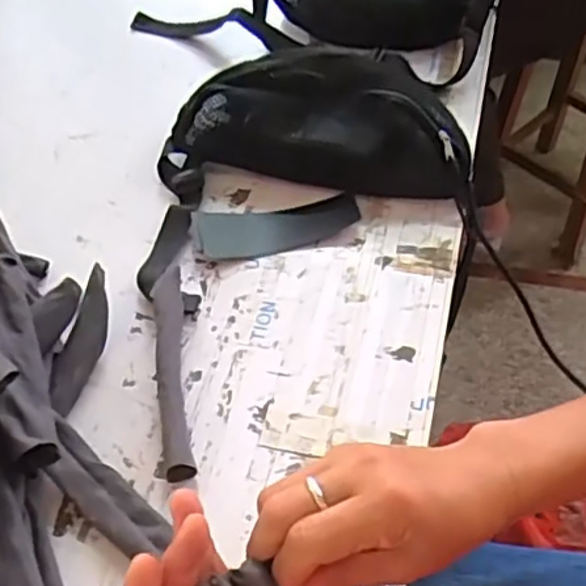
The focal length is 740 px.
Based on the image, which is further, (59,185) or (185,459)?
(59,185)

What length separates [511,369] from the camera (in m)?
1.48

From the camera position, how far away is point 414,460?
0.34 meters

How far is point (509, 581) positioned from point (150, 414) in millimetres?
310

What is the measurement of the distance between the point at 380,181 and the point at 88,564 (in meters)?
0.42

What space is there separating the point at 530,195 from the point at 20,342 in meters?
1.37

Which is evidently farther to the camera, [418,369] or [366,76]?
[366,76]

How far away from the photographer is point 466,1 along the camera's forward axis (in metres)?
0.83

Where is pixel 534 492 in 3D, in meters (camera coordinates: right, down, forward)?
(0.122, 0.100, 0.359)

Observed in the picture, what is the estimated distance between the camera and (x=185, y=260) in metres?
0.69

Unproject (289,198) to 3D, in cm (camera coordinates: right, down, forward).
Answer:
(-0.3, -8.9, 72.5)

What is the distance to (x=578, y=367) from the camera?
4.733 ft

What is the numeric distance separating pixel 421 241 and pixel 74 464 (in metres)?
0.36

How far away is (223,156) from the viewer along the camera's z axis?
74.3cm

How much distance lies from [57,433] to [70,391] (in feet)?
0.17

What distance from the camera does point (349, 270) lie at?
0.67 meters

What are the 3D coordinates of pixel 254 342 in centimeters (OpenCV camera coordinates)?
(-3.2, 4.3, 62.6)

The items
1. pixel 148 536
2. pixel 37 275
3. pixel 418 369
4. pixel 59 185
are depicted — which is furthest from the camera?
pixel 59 185

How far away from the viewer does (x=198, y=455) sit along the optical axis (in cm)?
56.3

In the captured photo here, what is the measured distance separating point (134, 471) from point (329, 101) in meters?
0.39

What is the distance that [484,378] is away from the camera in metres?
1.47

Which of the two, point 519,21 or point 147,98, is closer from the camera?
point 147,98

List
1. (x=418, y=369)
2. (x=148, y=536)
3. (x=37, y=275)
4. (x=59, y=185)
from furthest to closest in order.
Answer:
1. (x=59, y=185)
2. (x=37, y=275)
3. (x=418, y=369)
4. (x=148, y=536)
